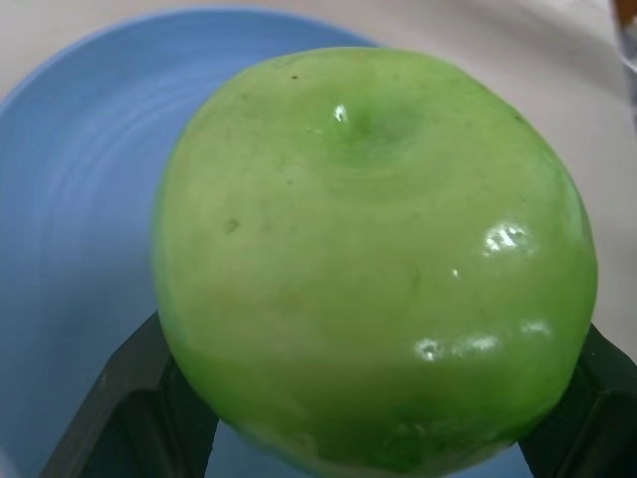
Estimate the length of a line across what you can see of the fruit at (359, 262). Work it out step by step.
True size ≈ 7.2 cm
Opposite edges: (153, 262), (596, 262)
Size in the image = 596 - 153 = 443 px
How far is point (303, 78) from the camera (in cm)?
6.4
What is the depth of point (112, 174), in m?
0.13
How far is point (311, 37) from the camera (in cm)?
18.3
